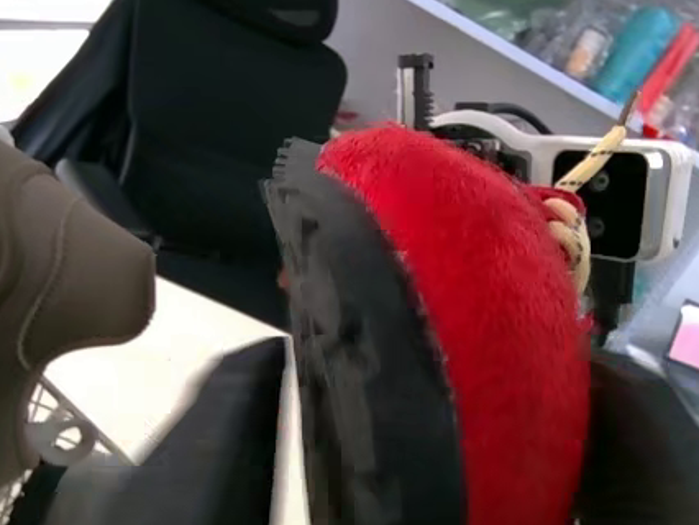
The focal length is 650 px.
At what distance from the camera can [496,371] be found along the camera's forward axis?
0.065 metres

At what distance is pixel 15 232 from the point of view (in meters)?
0.181

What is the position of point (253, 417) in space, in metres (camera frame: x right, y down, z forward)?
(-0.011, 0.017, 0.071)

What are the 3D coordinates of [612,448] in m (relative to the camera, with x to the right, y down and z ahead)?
(0.029, 0.021, 0.070)

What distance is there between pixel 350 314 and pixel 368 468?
16 millimetres

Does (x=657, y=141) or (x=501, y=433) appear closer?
(x=501, y=433)

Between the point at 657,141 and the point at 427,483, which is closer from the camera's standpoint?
the point at 427,483

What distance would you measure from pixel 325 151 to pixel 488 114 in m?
0.185

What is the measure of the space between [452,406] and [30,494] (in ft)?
0.764

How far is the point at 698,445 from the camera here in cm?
6.5

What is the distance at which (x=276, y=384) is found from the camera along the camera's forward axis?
0.080 meters

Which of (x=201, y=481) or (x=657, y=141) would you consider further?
(x=657, y=141)

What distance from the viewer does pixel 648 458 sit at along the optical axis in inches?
2.56

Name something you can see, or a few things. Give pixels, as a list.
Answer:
- black chair (207, 130)

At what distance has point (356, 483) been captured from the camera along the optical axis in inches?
2.52

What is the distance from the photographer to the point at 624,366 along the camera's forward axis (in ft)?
0.261

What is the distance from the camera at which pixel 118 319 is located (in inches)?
7.75
